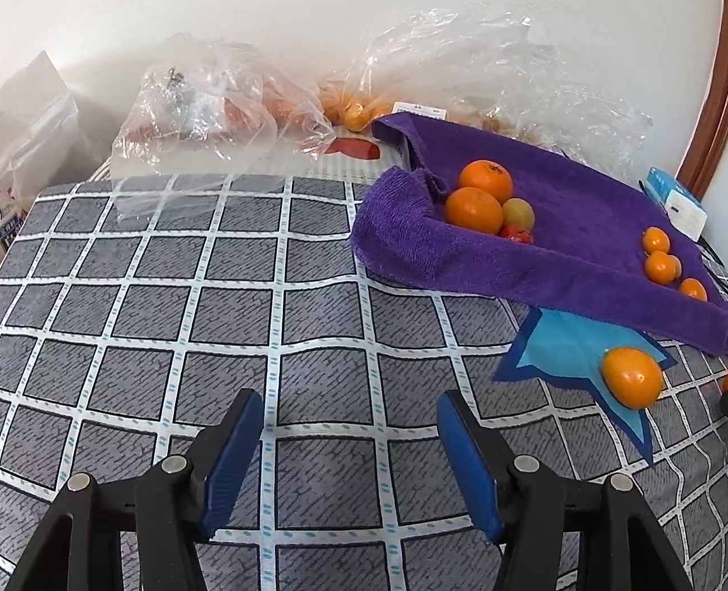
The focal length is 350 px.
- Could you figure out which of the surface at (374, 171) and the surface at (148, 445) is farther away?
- the surface at (374, 171)
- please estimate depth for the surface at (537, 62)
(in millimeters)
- 344 mm
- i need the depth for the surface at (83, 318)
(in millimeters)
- 134 mm
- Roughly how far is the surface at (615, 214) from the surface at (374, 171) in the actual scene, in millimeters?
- 282 mm
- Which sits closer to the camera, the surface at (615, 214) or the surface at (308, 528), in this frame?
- the surface at (308, 528)
